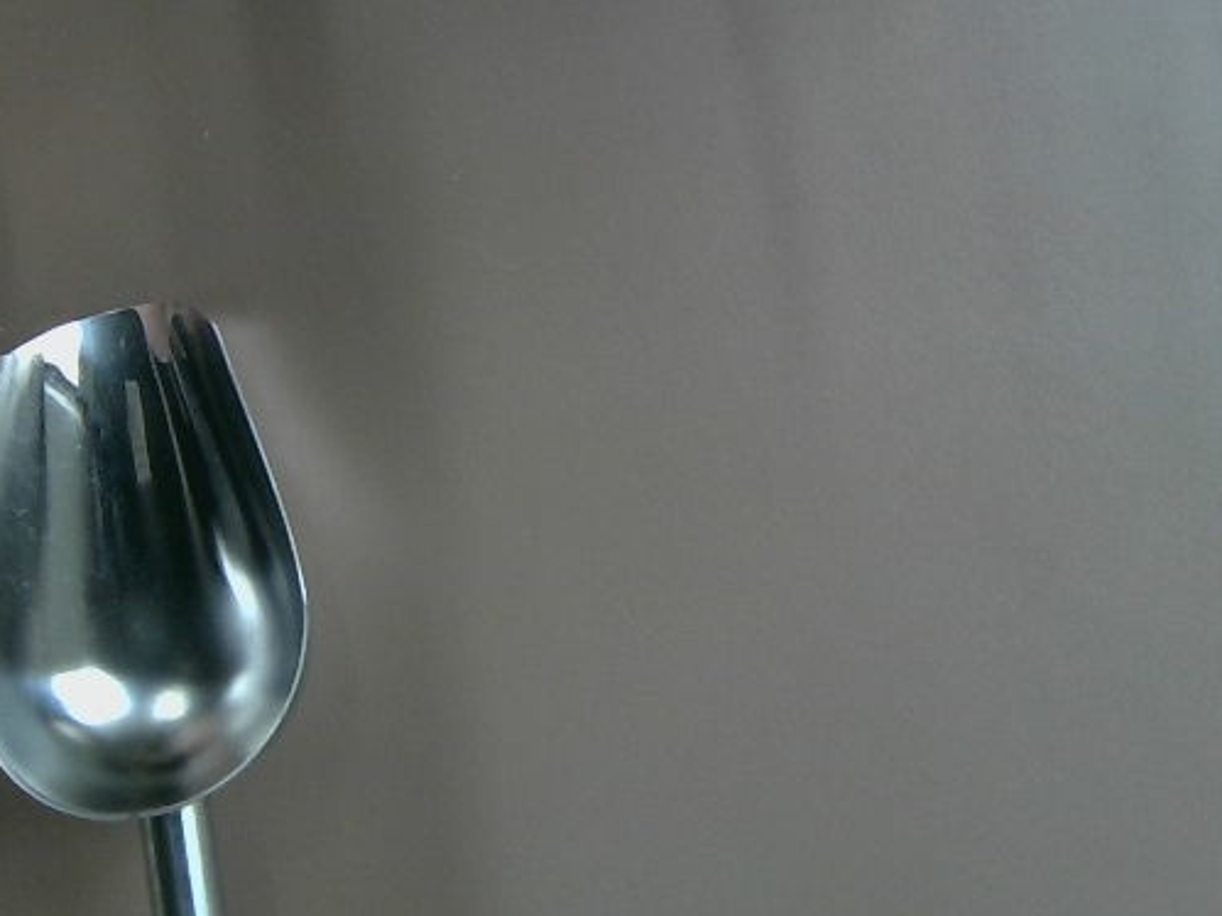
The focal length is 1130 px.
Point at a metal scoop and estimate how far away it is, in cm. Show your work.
Pixel: (133, 571)
Opposite edges: (125, 817), (154, 304)
Size in the image = sqrt((154 - 125)^2 + (817 - 304)^2) = 514 px
Actual size ≈ 14.7 cm
Distance = focal length * actual size / size in the image = 1130 * 14.7 / 514 = 32.3 cm
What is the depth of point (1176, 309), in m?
0.358
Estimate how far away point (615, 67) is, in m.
0.359
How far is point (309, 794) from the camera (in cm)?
35.2
